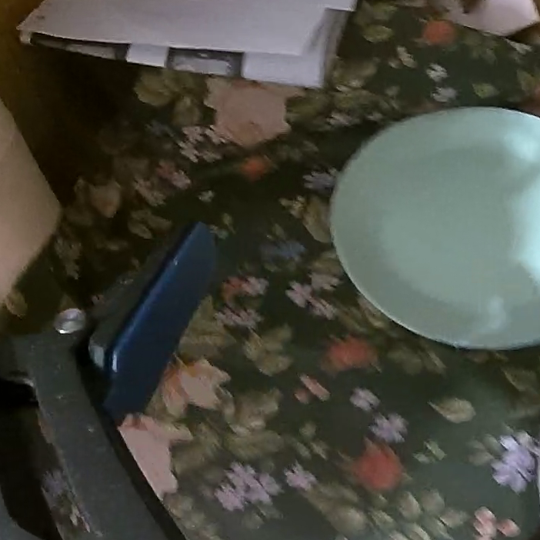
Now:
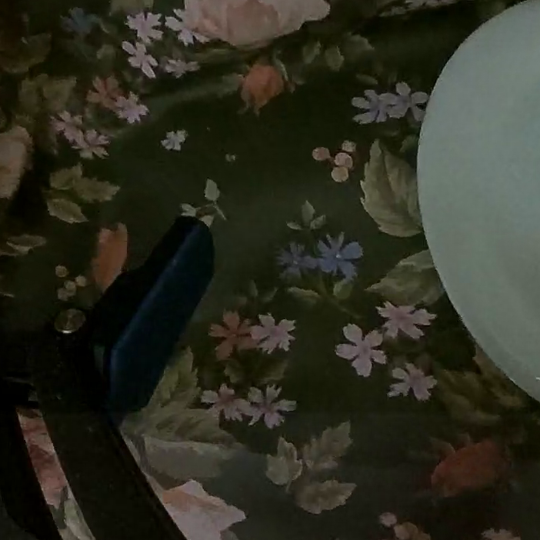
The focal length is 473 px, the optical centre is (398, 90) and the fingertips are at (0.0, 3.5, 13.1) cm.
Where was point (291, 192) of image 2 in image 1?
[269, 220]
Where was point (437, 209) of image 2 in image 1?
[341, 230]
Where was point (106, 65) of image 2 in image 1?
[168, 153]
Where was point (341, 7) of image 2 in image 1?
[296, 126]
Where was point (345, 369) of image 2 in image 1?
[290, 302]
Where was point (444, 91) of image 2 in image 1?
[350, 170]
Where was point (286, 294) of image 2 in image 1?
[263, 268]
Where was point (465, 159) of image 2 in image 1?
[359, 204]
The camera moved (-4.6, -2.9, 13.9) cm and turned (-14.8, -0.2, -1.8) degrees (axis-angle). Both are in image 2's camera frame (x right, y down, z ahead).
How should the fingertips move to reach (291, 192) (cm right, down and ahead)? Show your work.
Match in image 1: (269, 220)
Lens distortion: too large to triangulate
Depth by eye ≈ 14.9 cm
Right of the camera ≈ -3.5 cm
Down from the camera ≈ 3.3 cm
Offset = (right, down, depth) - fingertips = (-3.5, 3.3, 14.9) - (0.0, 3.5, 13.1) = (-3.5, -0.2, 1.8) cm
Between the fingers? no
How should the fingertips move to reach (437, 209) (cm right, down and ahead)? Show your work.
Match in image 1: (341, 230)
Lens distortion: small
Without the rotation = (341, 230) rotated by (14.8, 0.2, 1.8) degrees = (343, 102)
Disparity in y = 102 - 209 = -107 px
Pixels from centre = 102 - 90 = 12 px
Depth = (focal length · move down - pixels from centre · move ahead) / disparity = (473 · (-2.9) - 12 · 13.9) / (-107) = (-1371.7 - 166.8) / (-107) = -1538.5 / (-107) = 14.4 cm
Right of the camera = (x - centre x) · depth / focal length = (437 - 398) · 14.4 / 473 = 1.2 cm
Down from the camera = (y - centre y) · depth / focal length = (209 - 90) · 14.4 / 473 = 3.6 cm
Offset = (right, down, depth) - fingertips = (1.2, 3.6, 14.4) - (0.0, 3.5, 13.1) = (1.2, 0.1, 1.3) cm
Between the fingers? maybe
